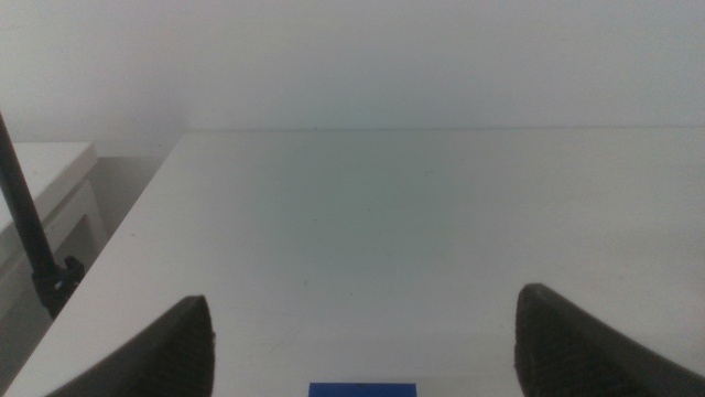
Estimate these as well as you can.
finger-to-dark stand at pixel <29, 238> gap (cm): 44
